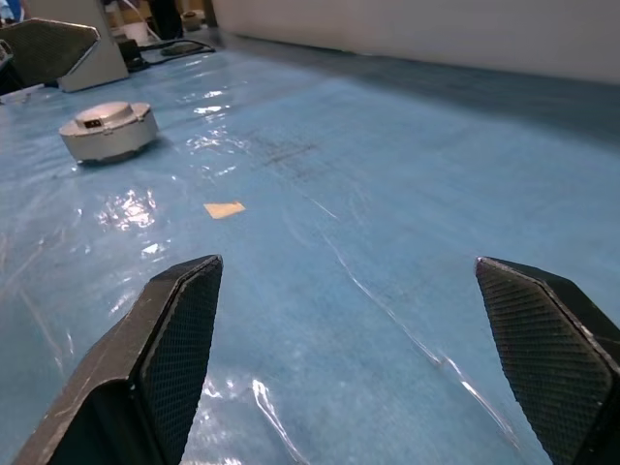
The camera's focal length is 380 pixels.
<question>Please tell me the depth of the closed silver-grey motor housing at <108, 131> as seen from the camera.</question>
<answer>Around 37.1 cm.</answer>
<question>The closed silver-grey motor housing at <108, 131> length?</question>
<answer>That's around 9.0 cm.</answer>
